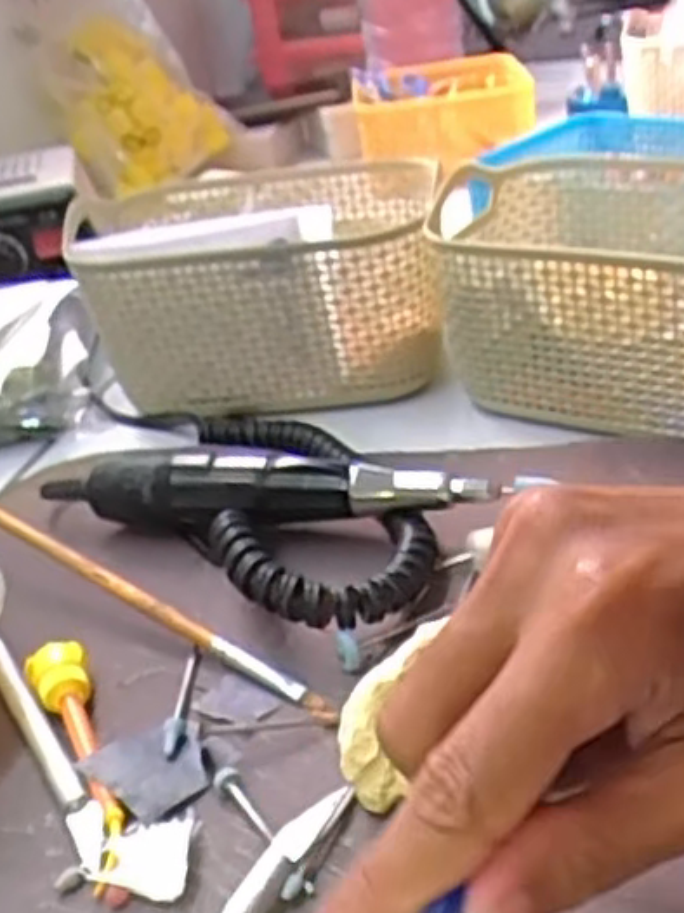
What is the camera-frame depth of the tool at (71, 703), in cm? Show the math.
Opposite edges: (49, 642), (105, 870)
Physical size across the view ≈ 6.7 cm
Size in pixels = √((105 − 49)² + (870 − 642)²) = 235 px
Focal length ≈ 1050 px
Depth = focal length × physical size / size in pixels = 1050 × 6.7 / 235 = 29.9 cm
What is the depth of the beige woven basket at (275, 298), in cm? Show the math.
Opposite edges: (83, 303), (435, 274)
Physical size across the view ≈ 17.0 cm
Size in pixels = √((435 − 83)² + (303 − 274)²) = 353 px
Depth = focal length × physical size / size in pixels = 1050 × 17.0 / 353 = 50.6 cm
